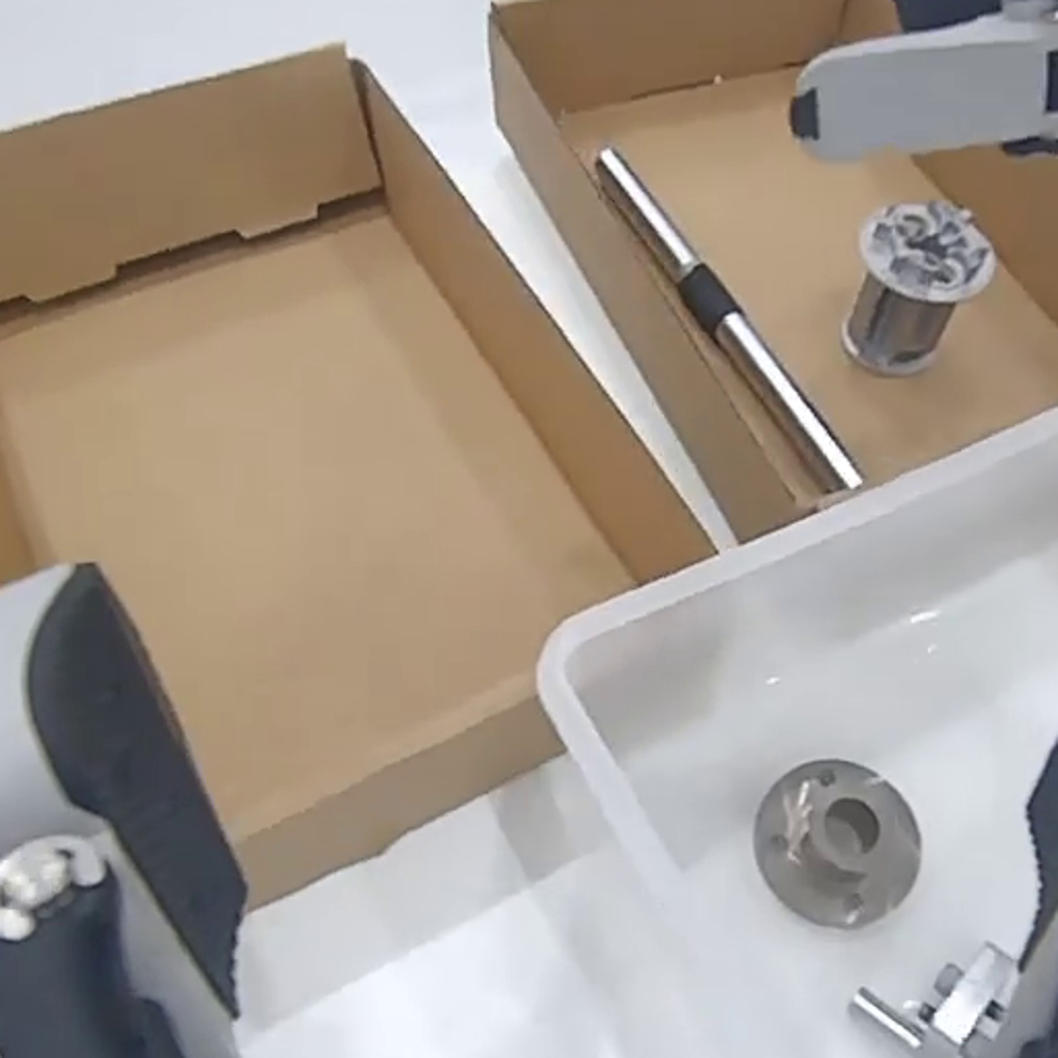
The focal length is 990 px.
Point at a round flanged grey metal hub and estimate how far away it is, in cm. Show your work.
Pixel: (834, 842)
Opposite edges: (775, 783), (896, 904)
Span in the image = √((896 - 775)² + (904 - 783)²) = 171 px
Physical span ≈ 5.5 cm
Depth = focal length · physical span / span in the image = 990 · 5.5 / 171 = 31.8 cm
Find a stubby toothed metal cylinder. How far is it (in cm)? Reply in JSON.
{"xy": [910, 287], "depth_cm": 39.2}
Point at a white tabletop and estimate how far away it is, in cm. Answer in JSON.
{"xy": [401, 988], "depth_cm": 30.7}
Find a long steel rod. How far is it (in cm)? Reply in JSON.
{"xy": [720, 314], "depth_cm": 43.3}
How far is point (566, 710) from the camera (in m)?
0.259
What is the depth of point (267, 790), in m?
0.332
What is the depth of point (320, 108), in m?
0.430
